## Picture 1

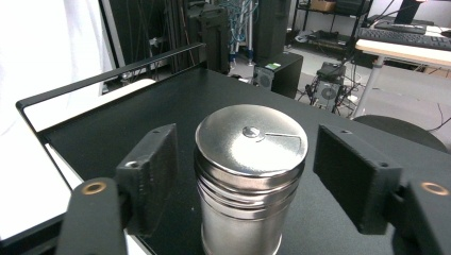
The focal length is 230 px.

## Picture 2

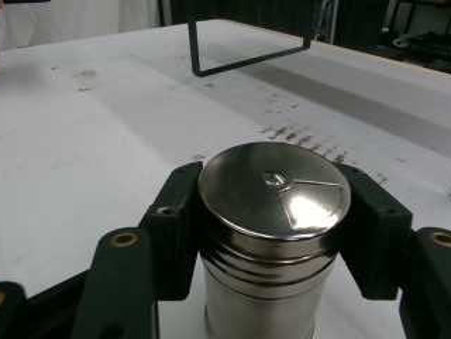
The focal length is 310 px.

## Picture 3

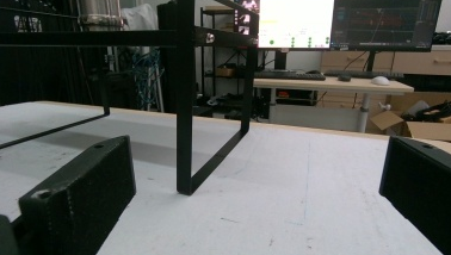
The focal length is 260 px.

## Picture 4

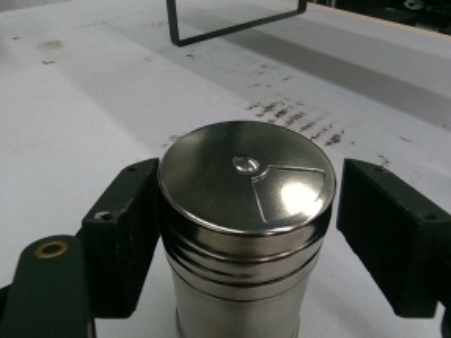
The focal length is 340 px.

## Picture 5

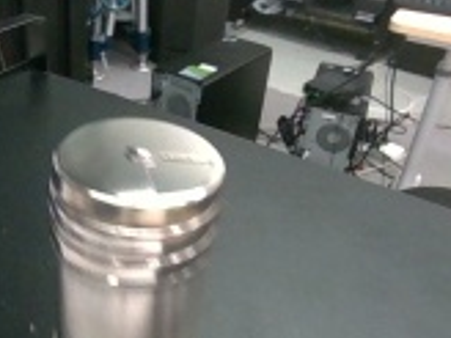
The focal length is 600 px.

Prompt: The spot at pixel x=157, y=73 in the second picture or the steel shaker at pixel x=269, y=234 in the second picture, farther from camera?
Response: The spot at pixel x=157, y=73 in the second picture.

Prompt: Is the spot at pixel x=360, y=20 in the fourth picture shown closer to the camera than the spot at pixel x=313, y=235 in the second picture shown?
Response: No.

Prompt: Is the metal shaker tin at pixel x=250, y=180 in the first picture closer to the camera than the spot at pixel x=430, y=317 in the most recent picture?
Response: Yes.

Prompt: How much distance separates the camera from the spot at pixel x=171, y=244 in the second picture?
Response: 0.07 meters.

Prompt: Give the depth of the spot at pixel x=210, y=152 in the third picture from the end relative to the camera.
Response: 0.35 meters.

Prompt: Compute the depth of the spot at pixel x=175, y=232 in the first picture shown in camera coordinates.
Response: 0.14 meters.

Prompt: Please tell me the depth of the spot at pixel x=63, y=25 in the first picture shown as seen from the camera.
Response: 1.34 meters.

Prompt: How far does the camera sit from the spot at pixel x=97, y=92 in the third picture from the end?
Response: 1.81 meters.

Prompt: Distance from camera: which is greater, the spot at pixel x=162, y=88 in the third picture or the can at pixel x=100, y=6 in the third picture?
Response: The spot at pixel x=162, y=88 in the third picture.

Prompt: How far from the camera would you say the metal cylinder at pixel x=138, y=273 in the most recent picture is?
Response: 0.13 meters.

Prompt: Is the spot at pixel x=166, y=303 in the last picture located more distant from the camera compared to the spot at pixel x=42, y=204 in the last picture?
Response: No.

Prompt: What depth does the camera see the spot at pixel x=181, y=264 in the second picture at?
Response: 0.07 meters.

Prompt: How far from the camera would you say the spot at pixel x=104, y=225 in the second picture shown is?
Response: 0.18 meters.

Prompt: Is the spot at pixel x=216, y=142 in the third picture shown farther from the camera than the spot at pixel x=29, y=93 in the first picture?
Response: No.

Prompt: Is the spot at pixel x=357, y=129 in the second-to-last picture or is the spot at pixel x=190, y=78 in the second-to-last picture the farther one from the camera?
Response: The spot at pixel x=190, y=78 in the second-to-last picture.

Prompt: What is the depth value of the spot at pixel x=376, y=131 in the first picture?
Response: 0.21 meters.

